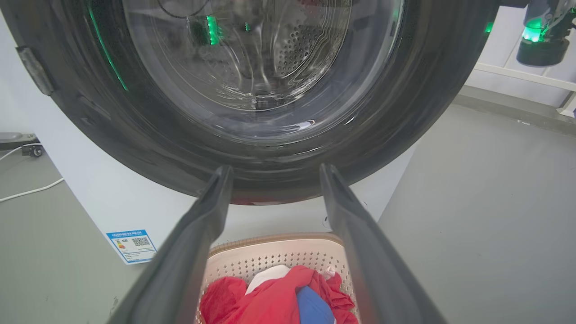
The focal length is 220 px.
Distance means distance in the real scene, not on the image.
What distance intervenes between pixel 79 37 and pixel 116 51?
0.104ft

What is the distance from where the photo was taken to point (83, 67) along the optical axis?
215mm

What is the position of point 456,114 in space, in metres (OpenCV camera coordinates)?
(0.962, -0.223, 1.221)

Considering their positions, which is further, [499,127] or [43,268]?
[499,127]

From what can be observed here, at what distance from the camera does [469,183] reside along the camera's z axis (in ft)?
2.545

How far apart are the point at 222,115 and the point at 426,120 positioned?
11.50 inches

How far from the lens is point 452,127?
3.630 ft

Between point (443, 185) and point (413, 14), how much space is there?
2.339 ft

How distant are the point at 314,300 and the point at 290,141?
0.251 m

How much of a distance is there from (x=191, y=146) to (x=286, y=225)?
0.933ft

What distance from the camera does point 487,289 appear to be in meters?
0.483

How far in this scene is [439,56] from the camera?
0.260 meters

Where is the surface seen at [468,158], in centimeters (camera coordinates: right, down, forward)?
(75.5, 1.6, 89.5)

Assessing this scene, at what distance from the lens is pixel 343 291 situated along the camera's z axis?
41.4 cm

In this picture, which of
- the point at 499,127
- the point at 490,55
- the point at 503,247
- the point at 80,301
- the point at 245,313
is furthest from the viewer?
the point at 490,55

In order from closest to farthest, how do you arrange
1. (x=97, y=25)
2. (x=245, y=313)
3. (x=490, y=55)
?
1. (x=97, y=25)
2. (x=245, y=313)
3. (x=490, y=55)

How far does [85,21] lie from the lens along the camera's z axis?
0.661 feet

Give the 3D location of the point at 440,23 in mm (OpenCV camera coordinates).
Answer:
(175, -149, 243)

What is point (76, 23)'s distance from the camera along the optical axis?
198mm

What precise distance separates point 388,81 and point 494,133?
119.1 centimetres

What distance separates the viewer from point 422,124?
1.009 ft

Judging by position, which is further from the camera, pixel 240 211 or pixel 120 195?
pixel 240 211

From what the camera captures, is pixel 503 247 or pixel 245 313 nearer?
pixel 245 313
